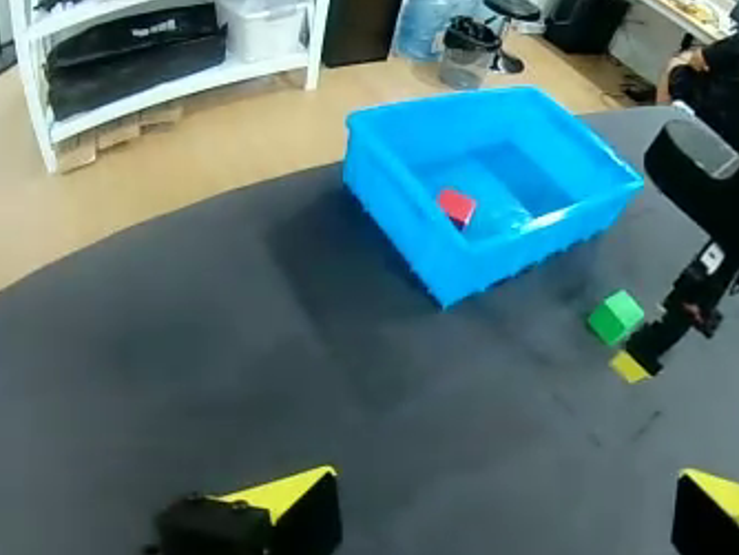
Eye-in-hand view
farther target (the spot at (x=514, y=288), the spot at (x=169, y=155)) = spot at (x=169, y=155)
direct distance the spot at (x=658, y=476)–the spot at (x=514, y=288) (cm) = 18.8
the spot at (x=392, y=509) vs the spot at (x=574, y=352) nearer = spot at (x=392, y=509)
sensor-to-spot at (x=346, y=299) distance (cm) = 34.1
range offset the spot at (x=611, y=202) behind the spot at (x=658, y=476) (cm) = 9.3
